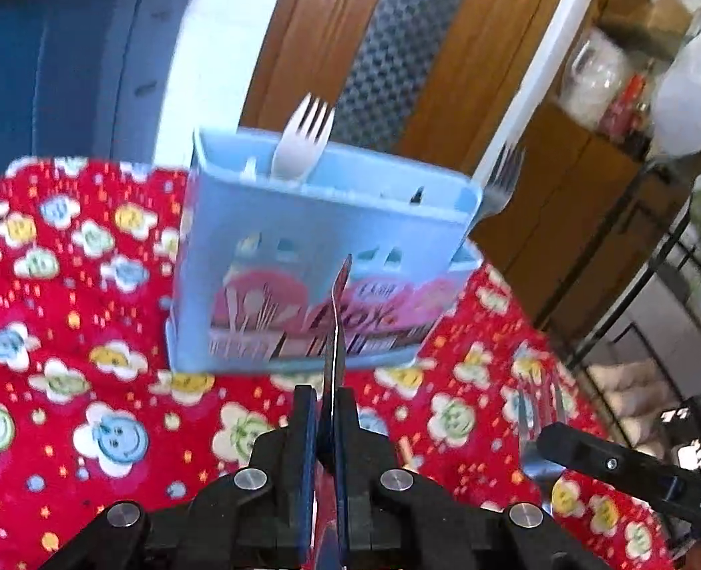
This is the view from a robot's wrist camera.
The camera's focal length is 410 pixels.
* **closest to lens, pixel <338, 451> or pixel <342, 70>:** pixel <338, 451>
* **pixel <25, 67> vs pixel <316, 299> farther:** pixel <25, 67>
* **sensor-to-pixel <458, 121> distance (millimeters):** 1351
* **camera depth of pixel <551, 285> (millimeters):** 997
